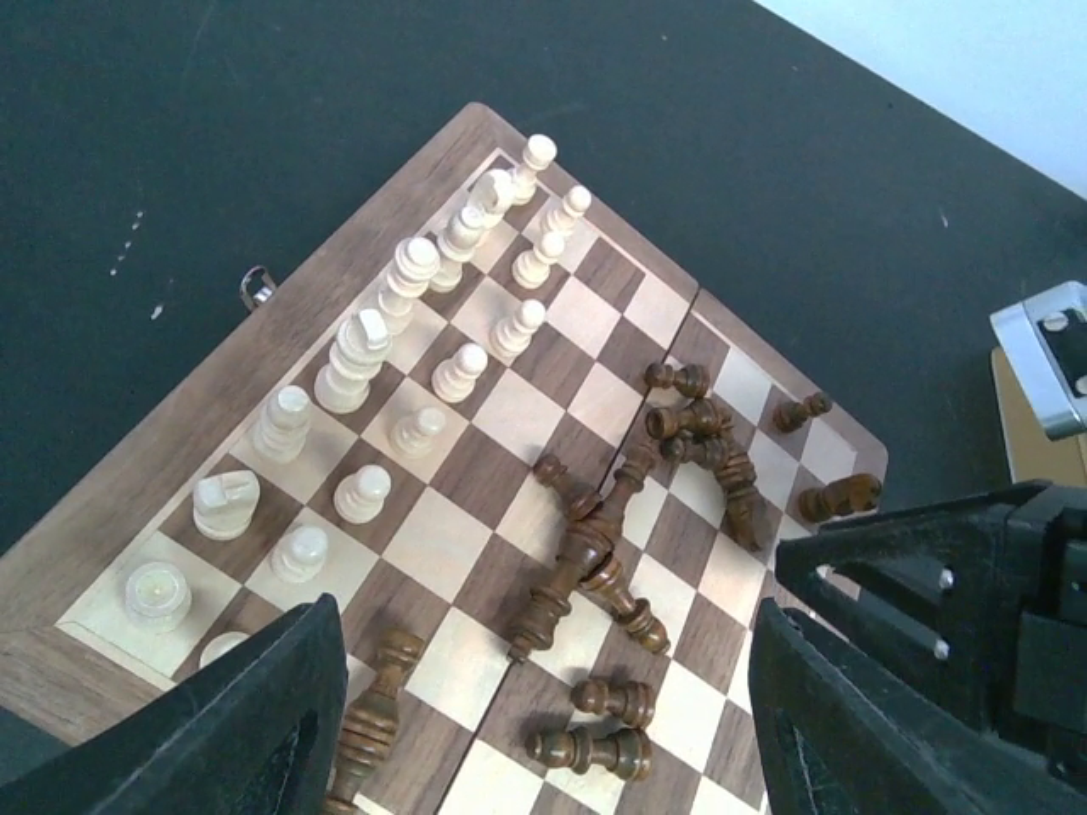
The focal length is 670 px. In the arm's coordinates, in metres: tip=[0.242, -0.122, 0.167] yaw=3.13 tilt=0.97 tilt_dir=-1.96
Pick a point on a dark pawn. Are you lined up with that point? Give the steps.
Dark pawn: pixel (624, 754)
Where the gripper would land, going straight down: (346, 677)
Offset right in the image ≈ 0.091 m
Offset up in the image ≈ -0.022 m
Image right, in the arm's axes = (cos(yaw), sin(yaw)) = (cos(3.13), sin(3.13)) = (-1.000, 0.012)
Image up, in the arm's axes = (-sin(yaw), cos(yaw)) = (-0.012, -1.000)
Move = offset right × image right + offset up × image up = 0.091 × (-1.000, 0.012) + (-0.022) × (-0.012, -1.000) = (-0.091, 0.023) m
New position = tip + move = (0.242, -0.122) + (-0.091, 0.023) = (0.151, -0.099) m
Length of the move = √((-0.091)² + 0.023²) = 0.094 m
Lined up (within 0.02 m)? 0.094 ≥ 0.02, so no
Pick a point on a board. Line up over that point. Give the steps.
Board: pixel (466, 530)
Where the gripper would land, going straight down: (346, 677)
Offset right in the image ≈ 0.035 m
Offset up in the image ≈ 0.050 m
Image right, in the arm's axes = (cos(yaw), sin(yaw)) = (cos(3.13), sin(3.13)) = (-1.000, 0.012)
Image up, in the arm's axes = (-sin(yaw), cos(yaw)) = (-0.012, -1.000)
Move = offset right × image right + offset up × image up = 0.035 × (-1.000, 0.012) + 0.050 × (-0.012, -1.000) = (-0.036, -0.050) m
New position = tip + move = (0.242, -0.122) + (-0.036, -0.050) = (0.206, -0.172) m
Length of the move = √((-0.036)² + (-0.050)²) = 0.062 m
Lined up already (within 0.02 m)? 0.062 ≥ 0.02, so no
